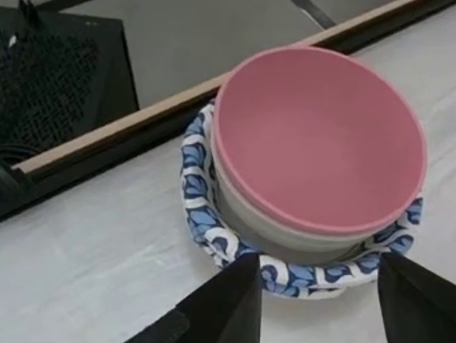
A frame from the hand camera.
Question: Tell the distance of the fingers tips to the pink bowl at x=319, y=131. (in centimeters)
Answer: Roughly 22.7 cm.

